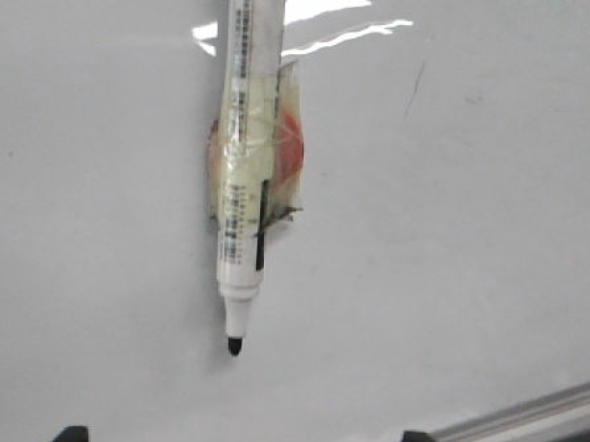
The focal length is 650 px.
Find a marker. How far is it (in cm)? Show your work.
Location: (256, 20)
Endpoints: (219, 175), (270, 178)
Size in pixels = √((270 - 219)² + (178 - 175)²) = 51 px
Real size ≈ 1.5 cm
Depth = focal length · real size / size in pixels = 650 · 1.5 / 51 = 19.1 cm
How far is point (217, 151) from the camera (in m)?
0.192
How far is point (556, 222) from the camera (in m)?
0.231
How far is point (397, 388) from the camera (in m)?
0.245
